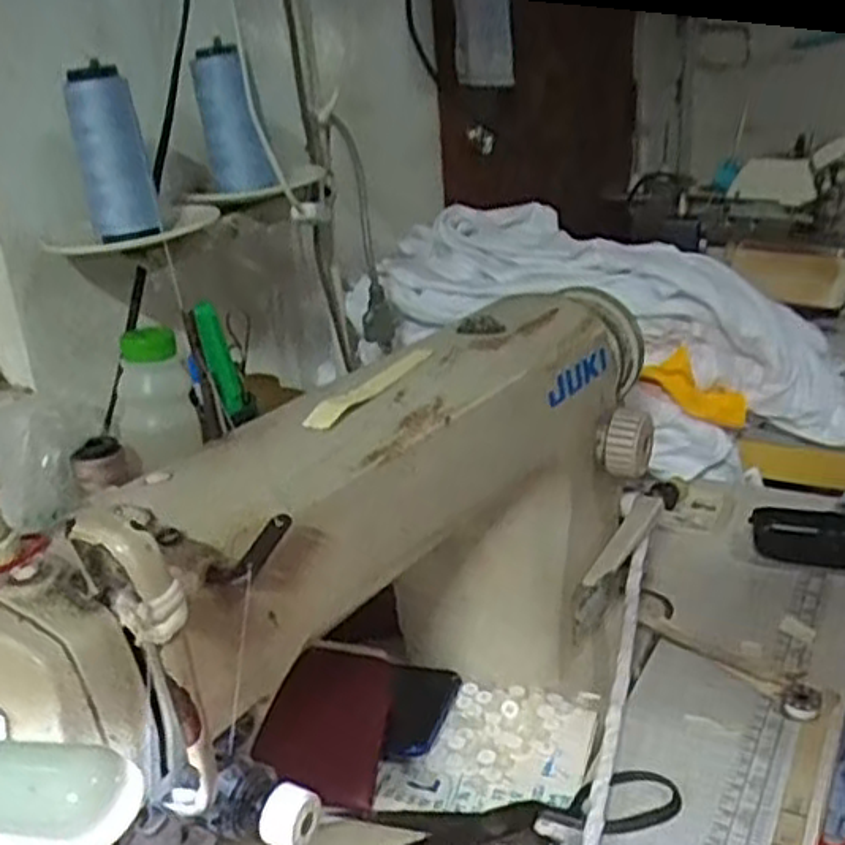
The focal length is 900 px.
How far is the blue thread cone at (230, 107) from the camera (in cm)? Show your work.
Endpoints: (204, 46), (248, 192)
True span ≈ 11.9 cm
Span in the image = √((248 - 204)² + (192 - 46)²) = 152 px
Distance = focal length × true span / span in the image = 900 × 11.9 / 152 = 70.5 cm
